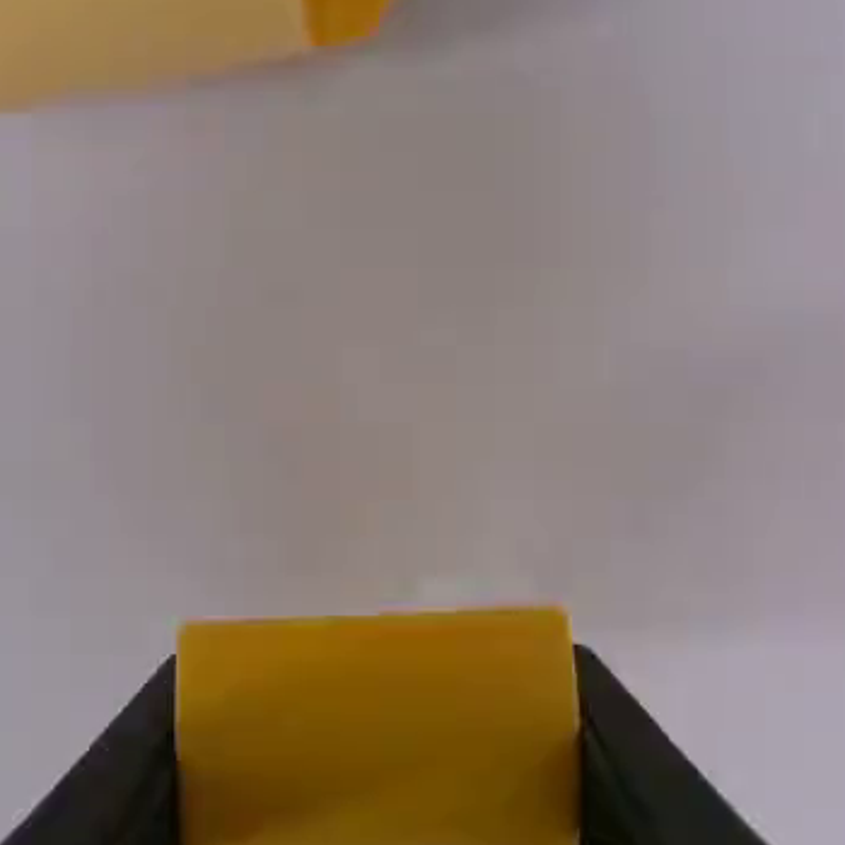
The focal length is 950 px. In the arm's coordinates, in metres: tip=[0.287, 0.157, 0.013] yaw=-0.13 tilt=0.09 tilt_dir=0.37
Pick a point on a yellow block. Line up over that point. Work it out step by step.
Yellow block: pixel (380, 756)
Where the gripper would land: (388, 703)
Gap right in the picture ≈ -0.001 m
Gap up in the picture ≈ 0.011 m, ignoring height (the point only appears below the landing spot because of the viewpoint)
Picture right, in the arm's axes = (cos(yaw), sin(yaw)) = (cos(-0.13), sin(-0.13)) = (0.992, -0.130)
Picture up, in the arm's axes = (-sin(yaw), cos(yaw)) = (0.130, 0.992)
Move = gap right * picture right + gap up * picture up = -0.001 * (0.992, -0.130) + 0.011 * (0.130, 0.992) = (0.000, 0.011) m
Goal = tip + move = (0.287, 0.157) + (0.000, 0.011) = (0.287, 0.168) m
Distance to move = sqrt(0.000^2 + 0.011^2) = 0.011 m
Lined up before the move (within 0.02 m)? 0.011 < 0.02, so yes
